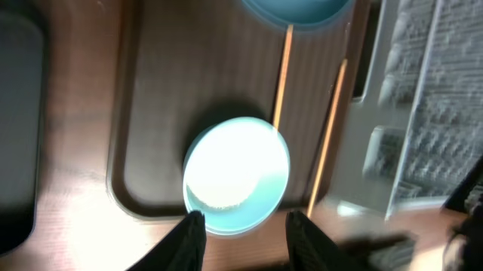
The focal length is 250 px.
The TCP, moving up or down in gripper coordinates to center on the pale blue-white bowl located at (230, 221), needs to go 15.1 centimetres down.
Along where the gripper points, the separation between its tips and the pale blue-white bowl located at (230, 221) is 14.9 centimetres.
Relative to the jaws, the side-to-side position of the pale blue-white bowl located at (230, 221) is 1.5 centimetres left.
